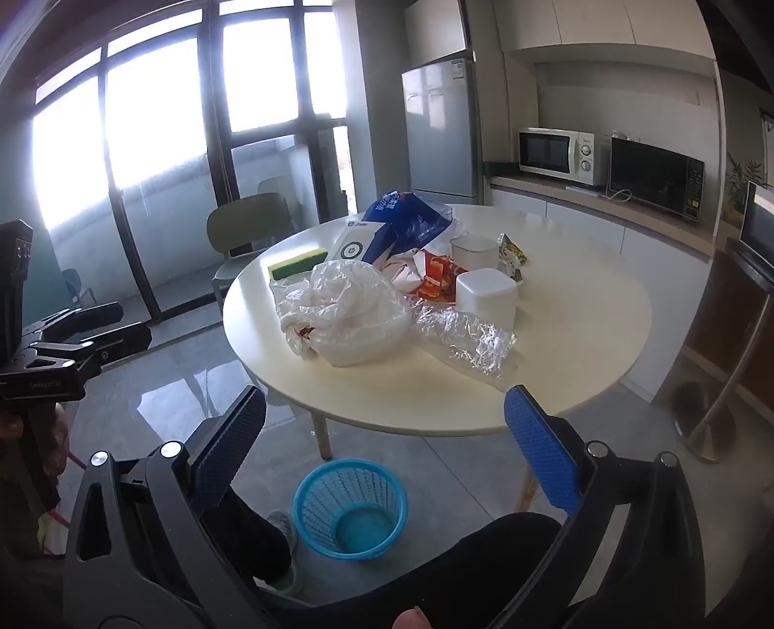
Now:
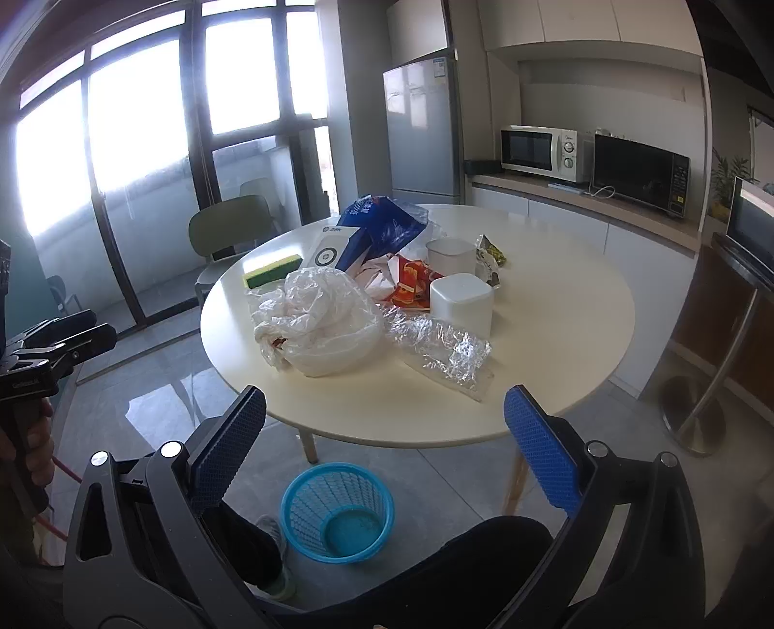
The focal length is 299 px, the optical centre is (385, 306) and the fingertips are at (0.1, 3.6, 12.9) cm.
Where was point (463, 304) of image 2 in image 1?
[489, 297]
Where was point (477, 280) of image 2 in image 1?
[502, 275]
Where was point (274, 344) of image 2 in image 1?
[301, 333]
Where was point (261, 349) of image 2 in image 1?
[287, 338]
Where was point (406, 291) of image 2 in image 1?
[432, 284]
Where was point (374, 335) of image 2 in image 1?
[402, 326]
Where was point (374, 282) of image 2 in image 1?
[400, 276]
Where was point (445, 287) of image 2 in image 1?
[471, 281]
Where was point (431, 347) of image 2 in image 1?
[458, 338]
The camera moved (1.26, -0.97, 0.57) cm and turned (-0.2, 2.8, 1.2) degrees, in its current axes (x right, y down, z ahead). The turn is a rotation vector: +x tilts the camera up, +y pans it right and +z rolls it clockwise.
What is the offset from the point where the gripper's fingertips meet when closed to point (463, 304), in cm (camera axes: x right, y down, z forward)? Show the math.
Match in image 1: (489, 297)
Lens distortion: too large to triangulate
Depth: about 27.4 cm
Right of the camera: about 7.3 cm
Down from the camera: about -0.1 cm
Offset = (right, down, depth) - fingertips = (7.3, -0.1, 27.4) - (0.1, 3.6, 12.9) = (7.2, -3.7, 14.5) cm
Between the fingers? no
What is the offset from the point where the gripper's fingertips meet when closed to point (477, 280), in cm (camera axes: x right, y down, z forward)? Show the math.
Match in image 1: (502, 275)
Lens distortion: small
Corrected for the turn = (502, 275) rotated by (0.2, -2.8, -1.2) degrees = (485, 272)
Shift in x = 485 - 477 = 8 px, too small to triangulate
Depth: about 30.2 cm
Right of the camera: about 9.7 cm
Down from the camera: about -2.7 cm
Offset = (right, down, depth) - fingertips = (9.7, -2.7, 30.2) - (0.1, 3.6, 12.9) = (9.6, -6.3, 17.3) cm
Between the fingers? no
